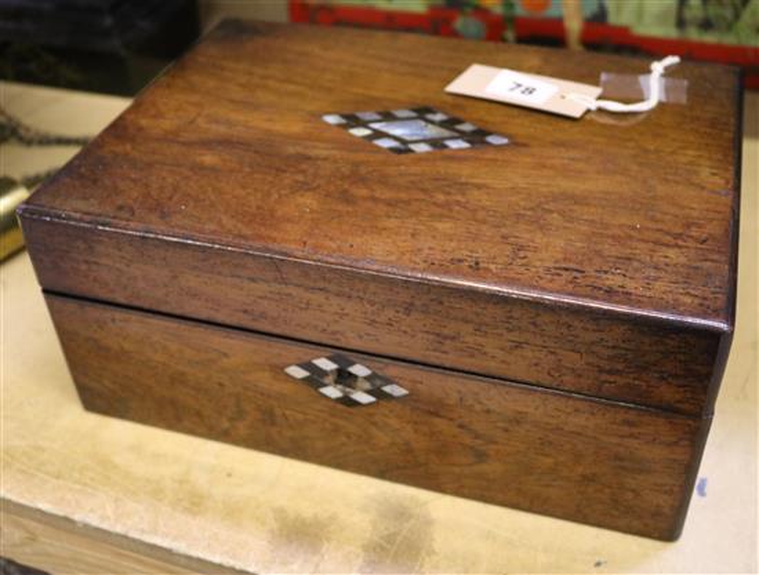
measured depth of the wooden box @ 406,270:
610 millimeters
the spot at pixel 271,374 depth:
661 millimeters
depth at the checkered inlay on lid @ 414,130:
695 millimeters
point-to-point distance the wooden box @ 406,270–the spot at pixel 271,374:
89 millimeters
